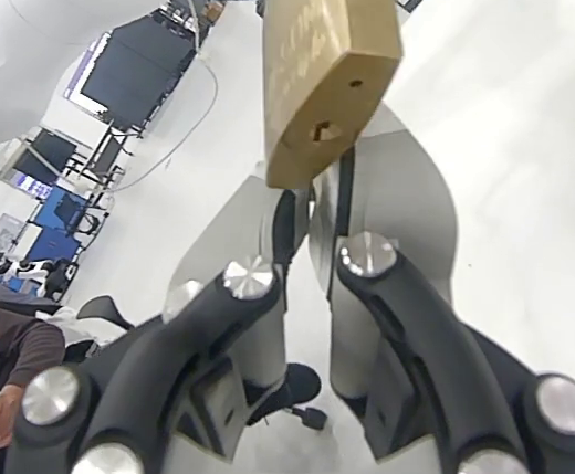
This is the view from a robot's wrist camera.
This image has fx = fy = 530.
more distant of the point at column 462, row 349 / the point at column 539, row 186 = The point at column 539, row 186.
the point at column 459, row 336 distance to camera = 3.1 inches.
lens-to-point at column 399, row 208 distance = 3.8 inches.
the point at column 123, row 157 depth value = 202.5 inches.
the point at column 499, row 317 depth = 10.1 inches.
